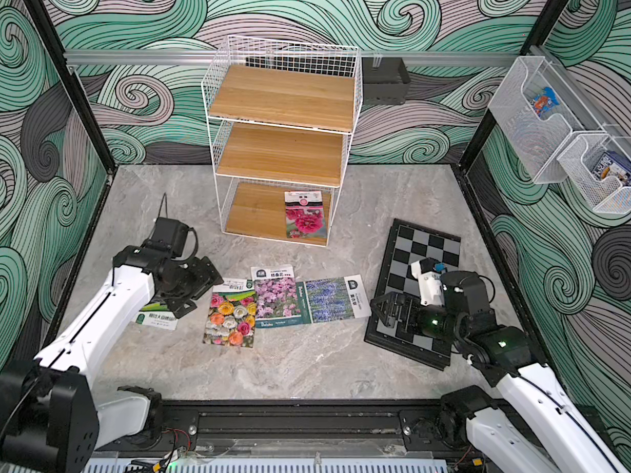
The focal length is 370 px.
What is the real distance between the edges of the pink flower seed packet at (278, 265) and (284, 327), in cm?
15.9
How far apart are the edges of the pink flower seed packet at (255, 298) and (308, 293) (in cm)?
13.5
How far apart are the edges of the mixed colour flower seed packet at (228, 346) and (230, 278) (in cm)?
16.7
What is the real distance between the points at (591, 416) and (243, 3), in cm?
118.3
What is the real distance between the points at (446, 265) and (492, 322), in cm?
37.6
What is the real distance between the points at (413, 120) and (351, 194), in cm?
29.3
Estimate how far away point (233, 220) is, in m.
1.110
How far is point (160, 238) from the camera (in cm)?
66.9
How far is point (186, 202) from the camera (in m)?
1.134
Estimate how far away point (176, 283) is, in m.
0.687
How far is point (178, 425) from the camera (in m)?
0.772
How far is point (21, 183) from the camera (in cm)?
84.4
